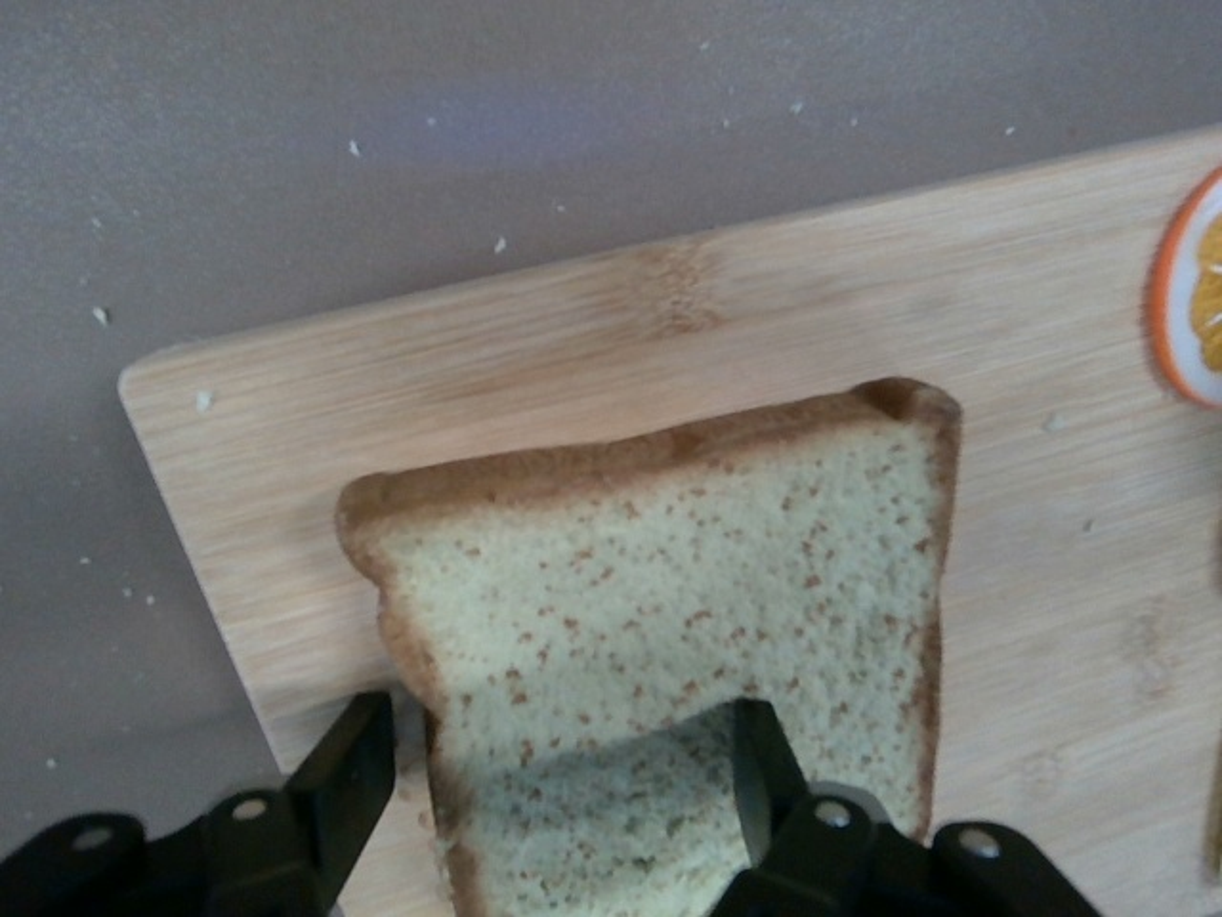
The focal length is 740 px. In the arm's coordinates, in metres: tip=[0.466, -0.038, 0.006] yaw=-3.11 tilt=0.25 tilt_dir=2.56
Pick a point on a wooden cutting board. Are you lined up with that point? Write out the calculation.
Wooden cutting board: pixel (990, 287)
Going straight down, the gripper lands at: (566, 730)
Gap right in the image ≈ 0.090 m
Gap up in the image ≈ 0.095 m
Image right, in the arm's axes = (cos(yaw), sin(yaw)) = (cos(-3.11), sin(-3.11)) = (-1.000, -0.032)
Image up, in the arm's axes = (-sin(yaw), cos(yaw)) = (0.032, -1.000)
Move = gap right * image right + gap up * image up = 0.090 * (-1.000, -0.032) + 0.095 * (0.032, -1.000) = (-0.087, -0.098) m
Goal = tip + move = (0.466, -0.038) + (-0.087, -0.098) = (0.379, -0.136) m
Length of the move = sqrt((-0.087)^2 + (-0.098)^2) = 0.131 m
Lined up (within 0.02 m)? 0.131 >= 0.02, so no
